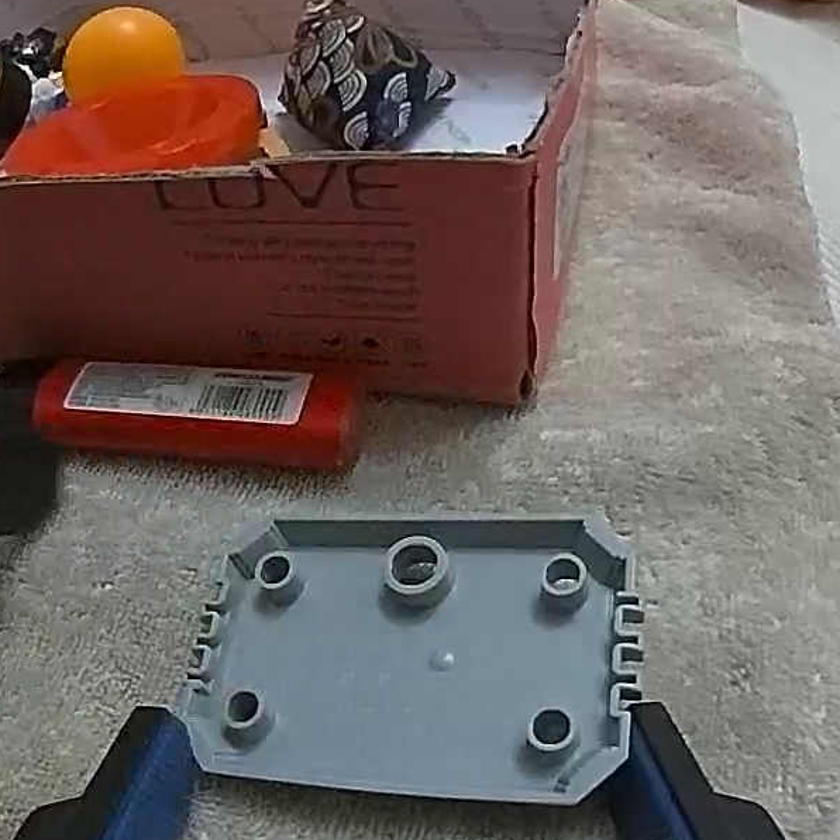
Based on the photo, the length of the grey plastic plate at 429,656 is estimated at 68 millimetres.
